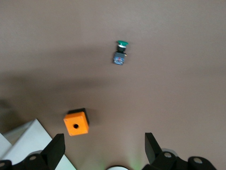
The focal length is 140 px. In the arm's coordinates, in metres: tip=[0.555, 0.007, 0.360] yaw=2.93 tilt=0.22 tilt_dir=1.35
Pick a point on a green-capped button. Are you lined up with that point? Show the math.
Green-capped button: at (120, 53)
Where the gripper would land: (110, 69)
Offset right in the image ≈ 0.038 m
Offset up in the image ≈ 0.059 m
Image right, in the arm's axes = (cos(yaw), sin(yaw)) = (cos(2.93), sin(2.93)) = (-0.978, 0.210)
Image up, in the arm's axes = (-sin(yaw), cos(yaw)) = (-0.210, -0.978)
Move = offset right × image right + offset up × image up = 0.038 × (-0.978, 0.210) + 0.059 × (-0.210, -0.978) = (-0.050, -0.050) m
Goal = tip + move = (0.555, 0.007) + (-0.050, -0.050) = (0.505, -0.043) m
Length of the move = √((-0.050)² + (-0.050)²) = 0.071 m
Lined up (within 0.02 m)? 0.071 ≥ 0.02, so no
